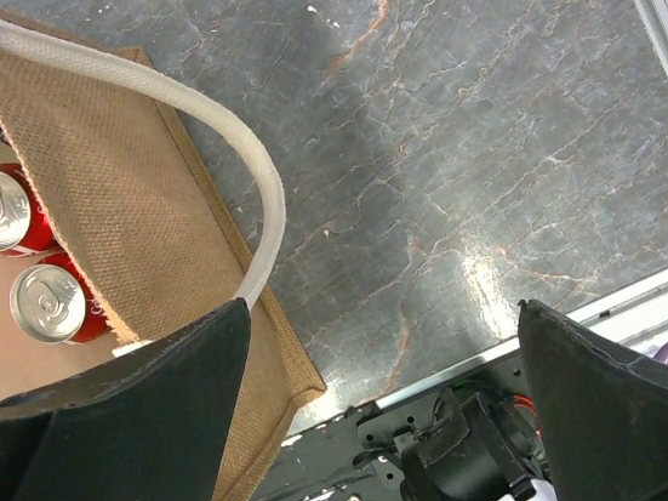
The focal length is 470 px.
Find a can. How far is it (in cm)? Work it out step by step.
Position in the image: (55, 309)
Edges: (29, 268), (76, 342)
Span in pixels = sqrt((76 - 29)**2 + (342 - 268)**2) = 88 px
True span ~ 5.7 cm
Depth = focal length * true span / span in pixels = 470 * 5.7 / 88 = 30.4 cm
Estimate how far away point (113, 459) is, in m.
0.08
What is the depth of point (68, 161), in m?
0.19
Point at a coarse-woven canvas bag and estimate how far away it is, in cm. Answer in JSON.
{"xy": [136, 210], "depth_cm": 23.5}
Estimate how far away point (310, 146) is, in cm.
40.0
